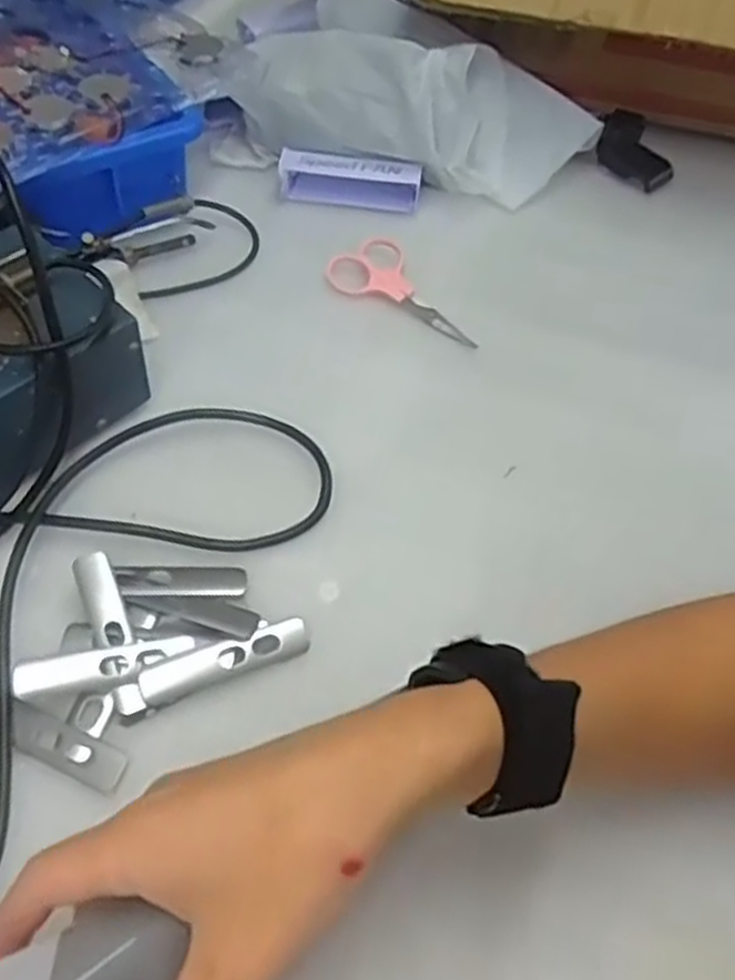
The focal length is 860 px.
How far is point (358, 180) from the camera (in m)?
0.601
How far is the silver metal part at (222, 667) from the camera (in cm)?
39.1
